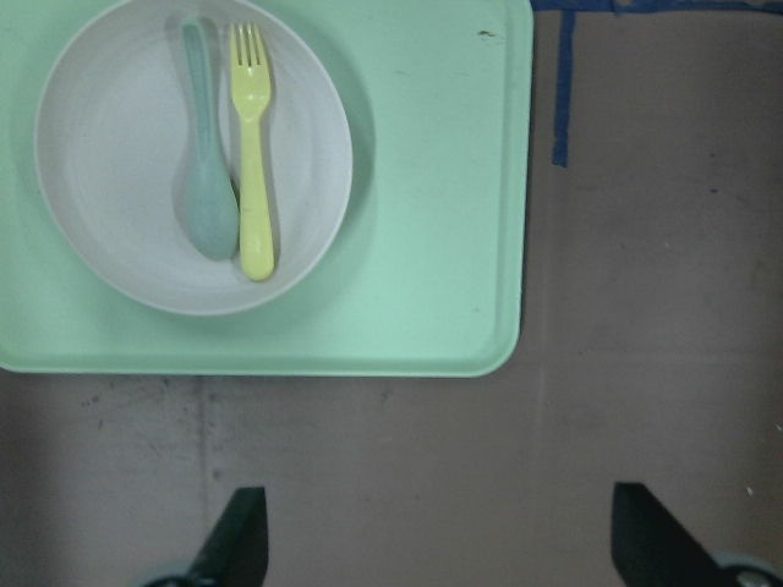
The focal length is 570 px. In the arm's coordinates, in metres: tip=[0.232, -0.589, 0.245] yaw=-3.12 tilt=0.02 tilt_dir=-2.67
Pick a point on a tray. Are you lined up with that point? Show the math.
Tray: pixel (411, 294)
Going straight down, the gripper lands at: (405, 339)
Offset right in the picture ≈ 0.005 m
Offset up in the picture ≈ 0.033 m
Picture right, in the arm's axes = (cos(yaw), sin(yaw)) = (cos(-3.12), sin(-3.12)) = (-1.000, -0.022)
Picture up, in the arm's axes = (-sin(yaw), cos(yaw)) = (0.022, -1.000)
Move = offset right × picture right + offset up × picture up = 0.005 × (-1.000, -0.022) + 0.033 × (0.022, -1.000) = (-0.004, -0.033) m
New position = tip + move = (0.232, -0.589) + (-0.004, -0.033) = (0.228, -0.622) m
Length of the move = √((-0.004)² + (-0.033)²) = 0.033 m
Lined up (within 0.02 m)? 0.033 ≥ 0.02, so no
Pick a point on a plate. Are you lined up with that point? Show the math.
Plate: pixel (113, 122)
Going straight down, the gripper lands at: (405, 339)
Offset right in the picture ≈ -0.190 m
Offset up in the picture ≈ 0.151 m
Picture right, in the arm's axes = (cos(yaw), sin(yaw)) = (cos(-3.12), sin(-3.12)) = (-1.000, -0.022)
Picture up, in the arm's axes = (-sin(yaw), cos(yaw)) = (0.022, -1.000)
Move = offset right × picture right + offset up × picture up = -0.190 × (-1.000, -0.022) + 0.151 × (0.022, -1.000) = (0.193, -0.147) m
New position = tip + move = (0.232, -0.589) + (0.193, -0.147) = (0.425, -0.736) m
Length of the move = √(0.193² + (-0.147)²) = 0.243 m
Lined up (within 0.02 m)? 0.243 ≥ 0.02, so no
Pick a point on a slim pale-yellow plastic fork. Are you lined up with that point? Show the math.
Slim pale-yellow plastic fork: pixel (251, 78)
Going straight down, the gripper lands at: (405, 339)
Offset right in the picture ≈ -0.097 m
Offset up in the picture ≈ 0.176 m
Picture right, in the arm's axes = (cos(yaw), sin(yaw)) = (cos(-3.12), sin(-3.12)) = (-1.000, -0.022)
Picture up, in the arm's axes = (-sin(yaw), cos(yaw)) = (0.022, -1.000)
Move = offset right × picture right + offset up × picture up = -0.097 × (-1.000, -0.022) + 0.176 × (0.022, -1.000) = (0.101, -0.174) m
New position = tip + move = (0.232, -0.589) + (0.101, -0.174) = (0.333, -0.763) m
Length of the move = √(0.101² + (-0.174)²) = 0.201 m
Lined up (within 0.02 m)? 0.201 ≥ 0.02, so no
